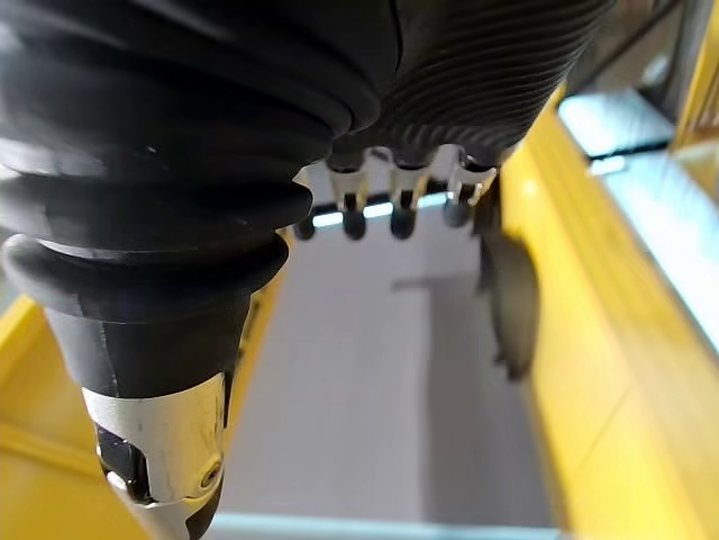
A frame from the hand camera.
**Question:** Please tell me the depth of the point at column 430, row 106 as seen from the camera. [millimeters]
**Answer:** Its depth is about 86mm.

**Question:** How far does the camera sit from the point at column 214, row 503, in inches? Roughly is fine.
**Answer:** Around 4in.

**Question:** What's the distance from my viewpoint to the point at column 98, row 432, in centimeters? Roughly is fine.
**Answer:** Roughly 8cm.

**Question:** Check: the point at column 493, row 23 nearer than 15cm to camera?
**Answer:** Yes

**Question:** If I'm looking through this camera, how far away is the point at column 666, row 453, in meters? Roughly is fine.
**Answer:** Depth: 0.17m.

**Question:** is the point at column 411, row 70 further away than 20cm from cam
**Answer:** No

